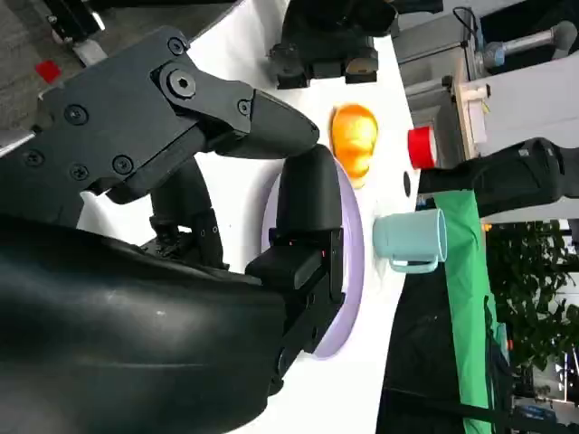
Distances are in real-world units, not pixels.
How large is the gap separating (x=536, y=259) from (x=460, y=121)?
103.55 inches

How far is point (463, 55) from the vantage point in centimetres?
179.4

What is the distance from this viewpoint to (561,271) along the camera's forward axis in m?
3.479

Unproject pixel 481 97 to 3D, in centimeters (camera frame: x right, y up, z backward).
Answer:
(93.8, 60.3, -172.1)

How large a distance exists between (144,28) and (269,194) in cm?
107.7

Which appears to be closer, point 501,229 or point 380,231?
point 380,231

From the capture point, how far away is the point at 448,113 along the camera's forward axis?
1820 millimetres

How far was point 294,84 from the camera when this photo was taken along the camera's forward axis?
0.992 ft

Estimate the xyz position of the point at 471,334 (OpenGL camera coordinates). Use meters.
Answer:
(0.432, -0.272, -0.836)

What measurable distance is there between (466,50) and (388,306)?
1.764m

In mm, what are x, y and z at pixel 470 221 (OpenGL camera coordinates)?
(548, -3, -1069)

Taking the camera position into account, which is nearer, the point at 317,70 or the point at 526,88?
the point at 317,70

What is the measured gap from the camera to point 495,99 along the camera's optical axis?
184.7 centimetres

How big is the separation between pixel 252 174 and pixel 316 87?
174mm

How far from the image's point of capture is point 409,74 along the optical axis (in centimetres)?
197.1

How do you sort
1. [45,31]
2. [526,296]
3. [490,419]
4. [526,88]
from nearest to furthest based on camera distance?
1. [490,419]
2. [45,31]
3. [526,88]
4. [526,296]

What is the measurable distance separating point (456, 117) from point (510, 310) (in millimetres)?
2647

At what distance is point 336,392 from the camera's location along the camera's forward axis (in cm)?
39.2

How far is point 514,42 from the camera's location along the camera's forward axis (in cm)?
180.4

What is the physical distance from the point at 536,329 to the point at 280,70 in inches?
165.18

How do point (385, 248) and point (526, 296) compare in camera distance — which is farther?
point (526, 296)

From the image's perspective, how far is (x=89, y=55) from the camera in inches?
37.62

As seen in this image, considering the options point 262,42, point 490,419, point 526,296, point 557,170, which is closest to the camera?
point 262,42
